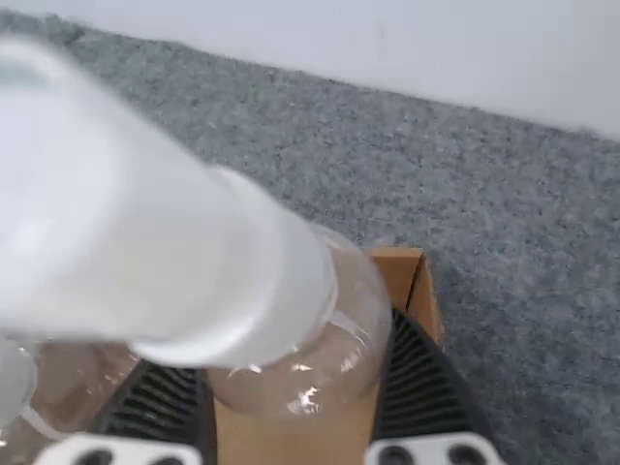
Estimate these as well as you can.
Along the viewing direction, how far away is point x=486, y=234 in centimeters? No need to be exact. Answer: around 25 centimetres
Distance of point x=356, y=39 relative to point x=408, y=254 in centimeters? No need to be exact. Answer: around 18 centimetres
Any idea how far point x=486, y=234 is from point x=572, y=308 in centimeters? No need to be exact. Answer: around 6 centimetres
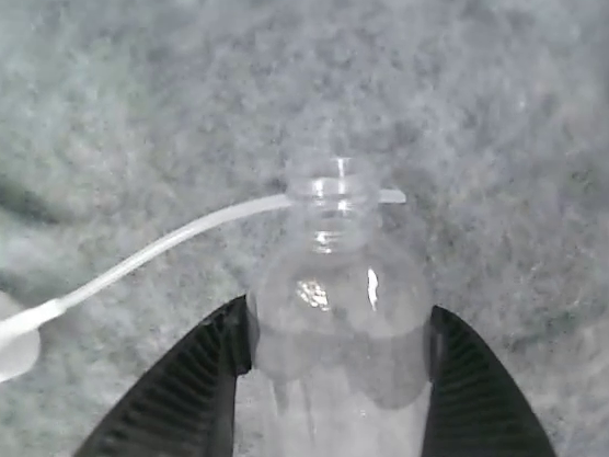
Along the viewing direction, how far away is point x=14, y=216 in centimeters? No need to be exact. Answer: around 13 centimetres
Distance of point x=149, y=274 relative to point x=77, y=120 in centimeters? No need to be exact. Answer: around 4 centimetres
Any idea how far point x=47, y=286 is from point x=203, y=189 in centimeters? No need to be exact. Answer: around 5 centimetres
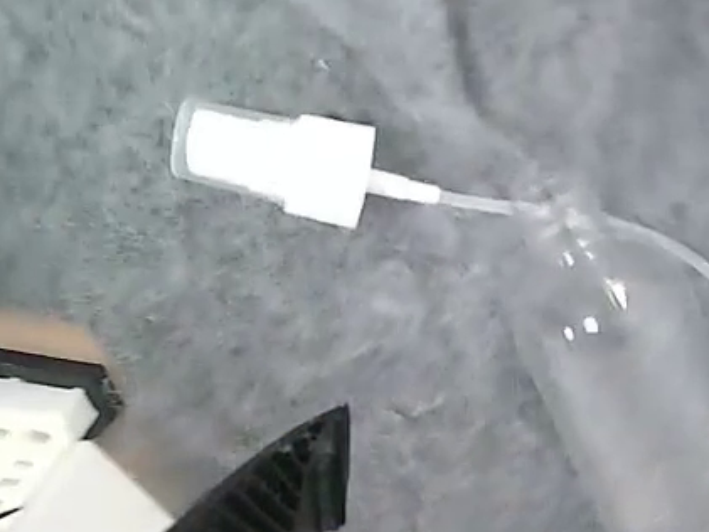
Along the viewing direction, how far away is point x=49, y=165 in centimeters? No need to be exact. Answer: around 19 centimetres
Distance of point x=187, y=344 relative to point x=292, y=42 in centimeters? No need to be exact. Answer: around 8 centimetres
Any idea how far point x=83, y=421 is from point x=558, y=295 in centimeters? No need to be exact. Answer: around 13 centimetres
